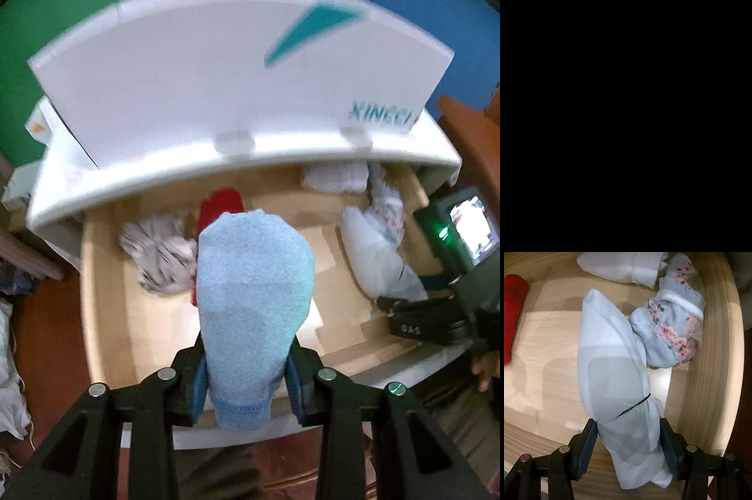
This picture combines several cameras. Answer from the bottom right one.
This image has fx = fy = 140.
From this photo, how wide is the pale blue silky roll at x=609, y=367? 0.046 m
